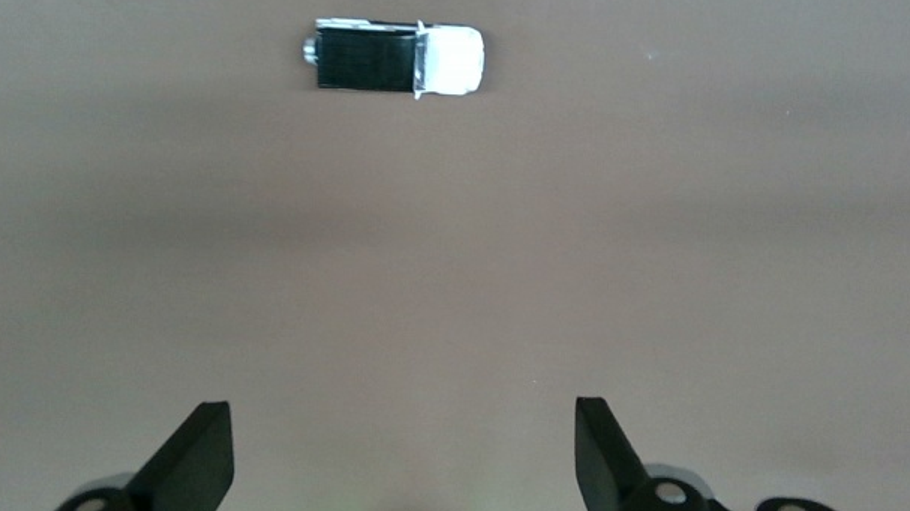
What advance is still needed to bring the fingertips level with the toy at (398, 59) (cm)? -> ~26.5 centimetres
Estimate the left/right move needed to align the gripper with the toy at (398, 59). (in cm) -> 2.3 centimetres to the left
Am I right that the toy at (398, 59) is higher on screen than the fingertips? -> yes
